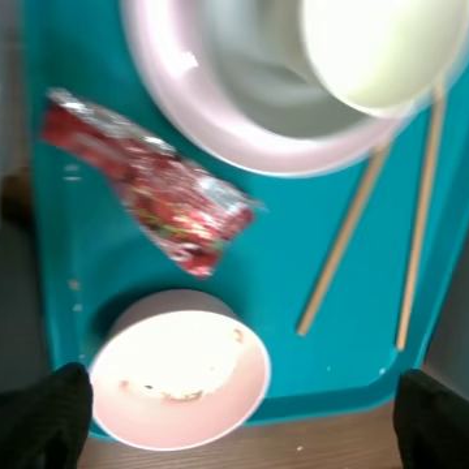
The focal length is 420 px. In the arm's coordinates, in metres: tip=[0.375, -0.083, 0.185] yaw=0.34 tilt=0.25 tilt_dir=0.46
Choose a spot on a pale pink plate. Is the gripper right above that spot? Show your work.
Pale pink plate: pixel (163, 21)
Where the gripper would land: (170, 175)
Offset right in the image: about 0.002 m
Offset up in the image: about 0.081 m
Image right, in the arm's axes = (cos(yaw), sin(yaw)) = (cos(0.34), sin(0.34)) = (0.943, 0.333)
Image up, in the arm's axes = (-sin(yaw), cos(yaw)) = (-0.333, 0.943)
Move = offset right * image right + offset up * image up = 0.002 * (0.943, 0.333) + 0.081 * (-0.333, 0.943) = (-0.025, 0.077) m
New position = tip + move = (0.375, -0.083) + (-0.025, 0.077) = (0.350, -0.006) m
Length of the move = sqrt((-0.025)^2 + 0.077^2) = 0.081 m
Lined up (within 0.02 m)? 0.081 >= 0.02, so no
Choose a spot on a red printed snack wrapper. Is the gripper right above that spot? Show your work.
Red printed snack wrapper: pixel (189, 209)
Where the gripper would land: (170, 175)
Offset right in the image: about 0.010 m
Offset up in the image: about -0.023 m
Image right, in the arm's axes = (cos(yaw), sin(yaw)) = (cos(0.34), sin(0.34)) = (0.943, 0.333)
Image up, in the arm's axes = (-sin(yaw), cos(yaw)) = (-0.333, 0.943)
Move = offset right * image right + offset up * image up = 0.010 * (0.943, 0.333) + (-0.023) * (-0.333, 0.943) = (0.017, -0.018) m
New position = tip + move = (0.375, -0.083) + (0.017, -0.018) = (0.392, -0.101) m
Length of the move = sqrt(0.017^2 + (-0.018)^2) = 0.025 m
Lined up (within 0.02 m)? 0.025 >= 0.02, so no
